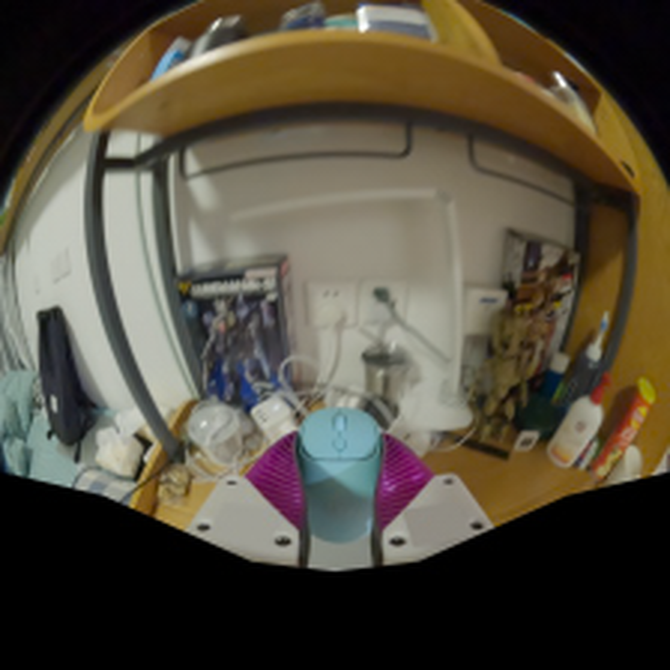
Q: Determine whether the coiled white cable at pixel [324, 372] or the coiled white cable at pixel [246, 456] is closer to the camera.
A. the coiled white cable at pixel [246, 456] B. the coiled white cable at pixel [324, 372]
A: A
